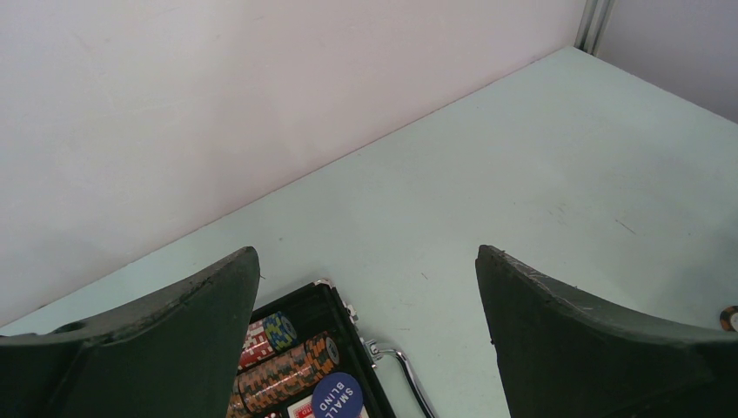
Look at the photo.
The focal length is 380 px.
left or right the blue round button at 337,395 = Left
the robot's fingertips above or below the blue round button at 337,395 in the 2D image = Above
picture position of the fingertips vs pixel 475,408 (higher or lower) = Higher
